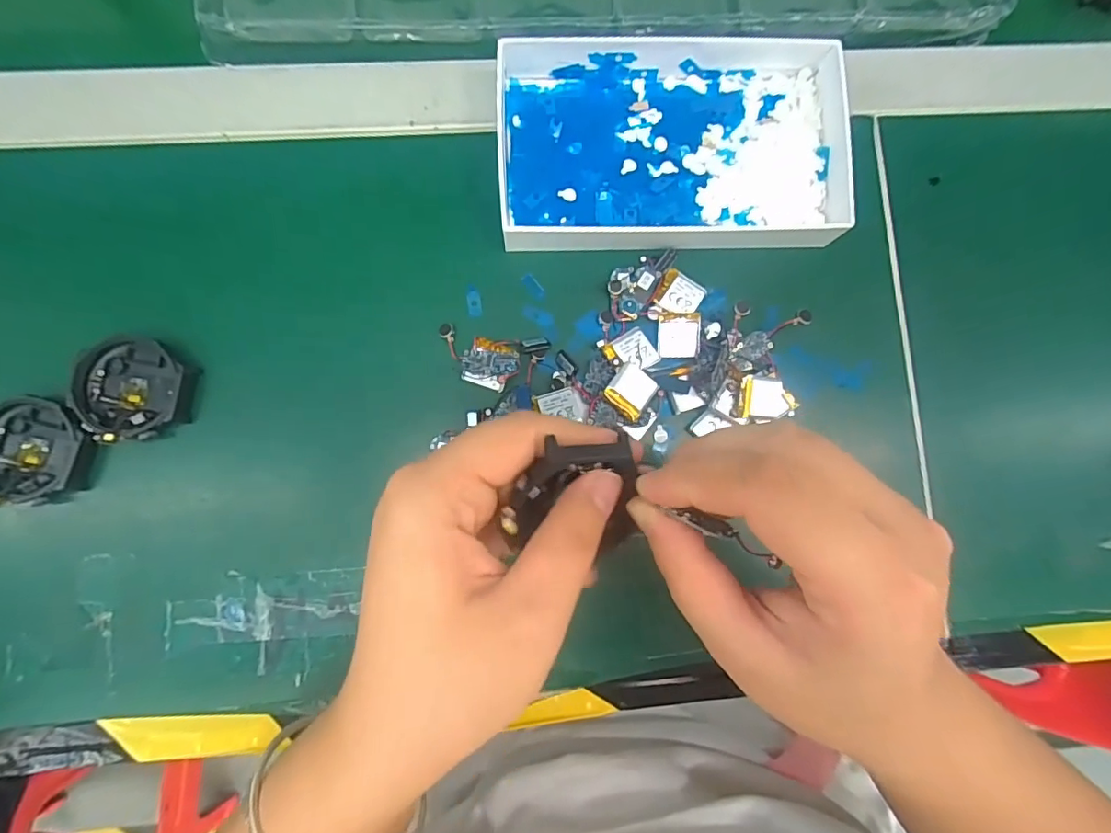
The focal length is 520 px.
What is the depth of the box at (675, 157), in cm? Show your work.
Edges: (498, 143), (852, 143)
Actual span ≈ 18.2 cm
Span in the image = 852 - 498 = 354 px
Depth = focal length * actual span / span in the image = 520 * 18.2 / 354 = 26.7 cm
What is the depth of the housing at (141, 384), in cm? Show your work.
Edges: (69, 390), (196, 390)
Actual span ≈ 6.1 cm
Span in the image = 196 - 69 = 127 px
Depth = focal length * actual span / span in the image = 520 * 6.1 / 127 = 25.0 cm
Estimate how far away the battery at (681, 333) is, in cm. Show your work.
Edges: (679, 315), (679, 359)
Actual span ≈ 2.3 cm
Span in the image = 359 - 315 = 44 px
Depth = focal length * actual span / span in the image = 520 * 2.3 / 44 = 27.2 cm
